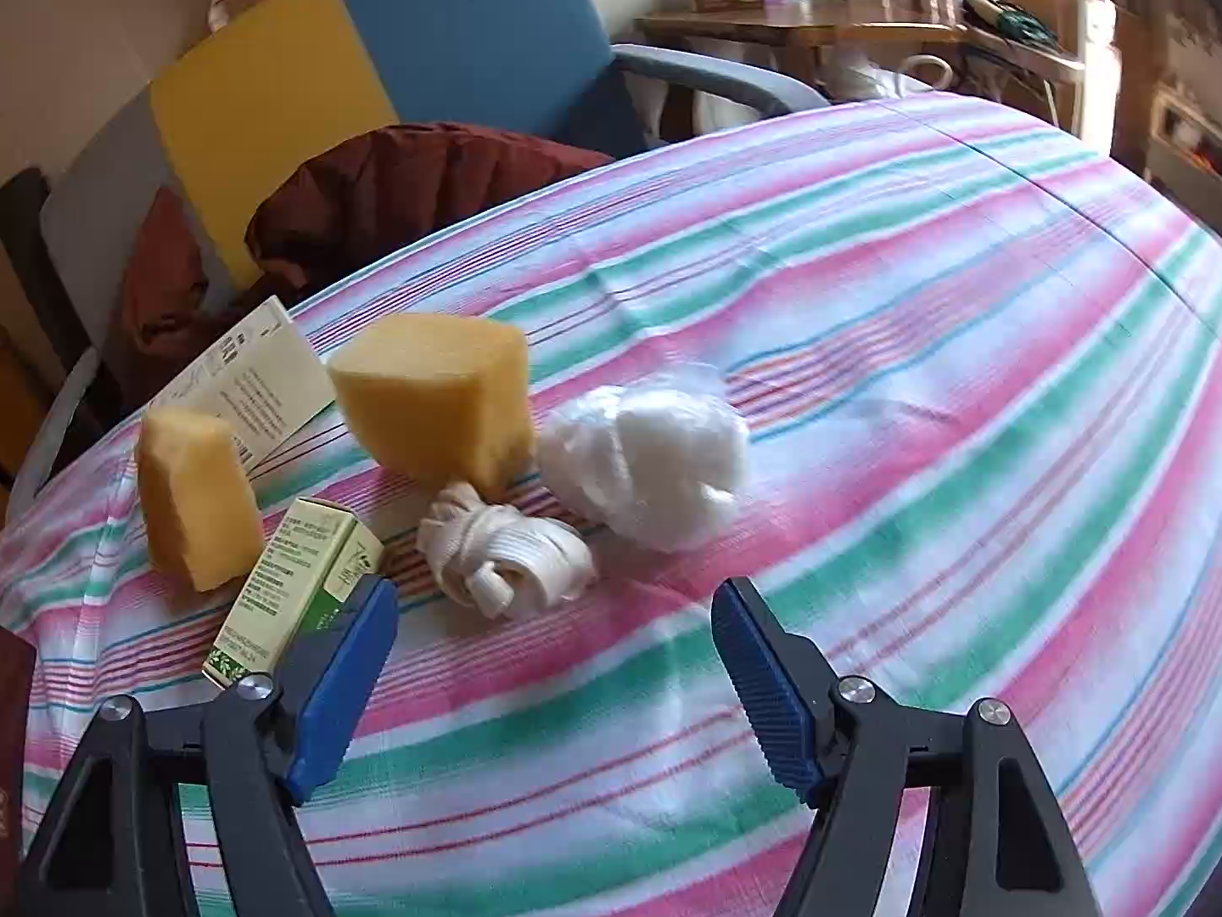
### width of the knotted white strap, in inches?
Approximately 1 inch.

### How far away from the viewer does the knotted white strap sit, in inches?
I'd say 5 inches.

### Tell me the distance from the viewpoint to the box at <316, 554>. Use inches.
Its depth is about 6 inches.

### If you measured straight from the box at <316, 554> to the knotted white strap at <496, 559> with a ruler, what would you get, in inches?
Roughly 2 inches.

